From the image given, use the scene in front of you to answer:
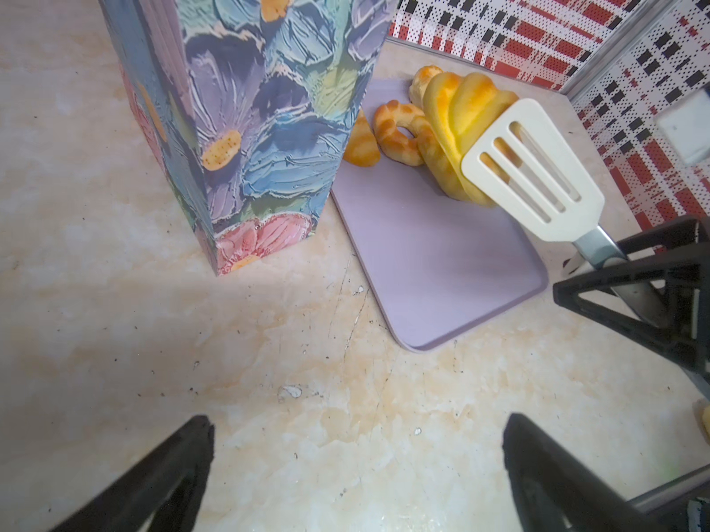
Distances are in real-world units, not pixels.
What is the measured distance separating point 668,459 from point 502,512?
270 mm

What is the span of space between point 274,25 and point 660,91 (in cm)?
84.8

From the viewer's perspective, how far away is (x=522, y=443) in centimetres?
8.3

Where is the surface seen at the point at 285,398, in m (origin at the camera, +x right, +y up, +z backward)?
(-0.060, -0.109, -0.264)

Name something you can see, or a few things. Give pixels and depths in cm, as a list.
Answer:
- paper bag [257,138]: 16.8 cm

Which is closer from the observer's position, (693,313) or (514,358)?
(693,313)

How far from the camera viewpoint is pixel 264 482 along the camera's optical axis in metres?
0.24

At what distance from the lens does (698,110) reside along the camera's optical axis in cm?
14.6

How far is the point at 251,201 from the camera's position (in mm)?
213

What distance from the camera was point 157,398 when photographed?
0.23m

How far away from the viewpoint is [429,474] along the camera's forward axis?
0.28 m

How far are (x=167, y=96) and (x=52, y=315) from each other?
0.20 m

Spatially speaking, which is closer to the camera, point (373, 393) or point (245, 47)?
point (245, 47)

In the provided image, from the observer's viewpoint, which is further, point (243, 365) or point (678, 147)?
point (243, 365)

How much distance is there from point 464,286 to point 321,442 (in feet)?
0.77

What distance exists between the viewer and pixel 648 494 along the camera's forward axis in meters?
0.34

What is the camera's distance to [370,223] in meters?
0.36

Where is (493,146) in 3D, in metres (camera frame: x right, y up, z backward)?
(0.084, 0.068, -0.180)
